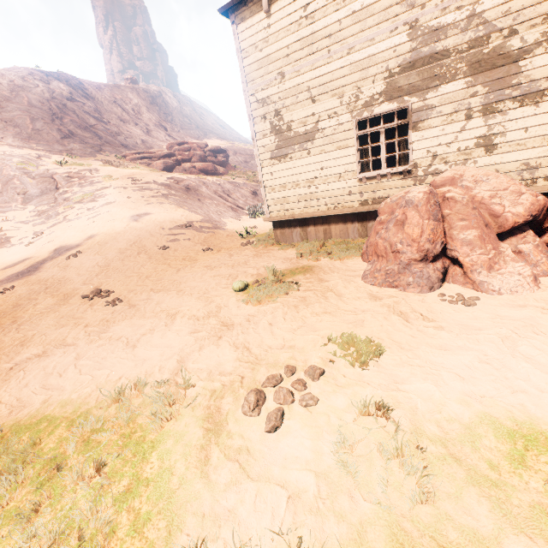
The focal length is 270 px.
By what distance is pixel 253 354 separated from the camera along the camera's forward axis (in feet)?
11.8

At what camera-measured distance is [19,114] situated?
31.3 meters

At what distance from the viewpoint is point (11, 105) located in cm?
3180

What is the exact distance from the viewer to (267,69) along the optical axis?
8.10 m

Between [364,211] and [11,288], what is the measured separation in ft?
38.8

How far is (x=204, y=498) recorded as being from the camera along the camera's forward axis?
1980 mm

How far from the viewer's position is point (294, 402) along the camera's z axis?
2.70 metres

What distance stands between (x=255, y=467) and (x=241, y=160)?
54.2 metres

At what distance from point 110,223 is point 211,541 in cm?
1603

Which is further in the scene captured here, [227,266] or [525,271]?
[227,266]

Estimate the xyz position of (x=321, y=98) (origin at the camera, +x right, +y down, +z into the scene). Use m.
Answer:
(1.33, -4.91, 7.64)

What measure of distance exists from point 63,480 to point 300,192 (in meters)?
8.34

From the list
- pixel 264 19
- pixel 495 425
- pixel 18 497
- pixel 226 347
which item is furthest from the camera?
pixel 264 19

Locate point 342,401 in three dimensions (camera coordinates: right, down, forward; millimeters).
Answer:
(654, 1207, 2602)

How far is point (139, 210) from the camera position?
16.1m

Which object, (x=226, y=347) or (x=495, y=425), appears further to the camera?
(x=226, y=347)

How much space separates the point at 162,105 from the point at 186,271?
234ft

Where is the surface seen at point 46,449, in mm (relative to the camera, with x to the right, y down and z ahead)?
(-2205, 1707, 2658)

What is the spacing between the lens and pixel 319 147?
8117mm

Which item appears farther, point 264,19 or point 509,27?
point 264,19

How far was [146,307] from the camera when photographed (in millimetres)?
6090

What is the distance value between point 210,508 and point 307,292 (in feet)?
12.3

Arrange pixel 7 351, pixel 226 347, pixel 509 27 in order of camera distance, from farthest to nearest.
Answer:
pixel 509 27
pixel 7 351
pixel 226 347
